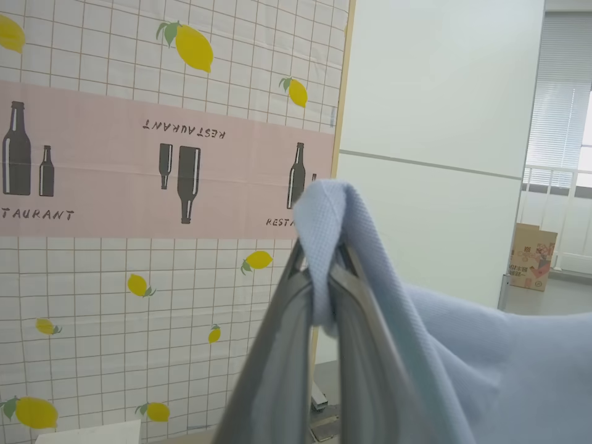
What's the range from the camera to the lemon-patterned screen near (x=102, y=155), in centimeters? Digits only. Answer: 62.1
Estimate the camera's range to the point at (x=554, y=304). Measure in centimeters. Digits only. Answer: 205.7
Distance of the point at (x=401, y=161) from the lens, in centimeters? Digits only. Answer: 111.7
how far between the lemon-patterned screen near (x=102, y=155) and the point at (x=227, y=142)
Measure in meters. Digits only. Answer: 0.255
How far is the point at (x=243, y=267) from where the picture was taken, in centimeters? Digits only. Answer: 78.7
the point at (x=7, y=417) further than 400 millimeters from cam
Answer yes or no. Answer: yes
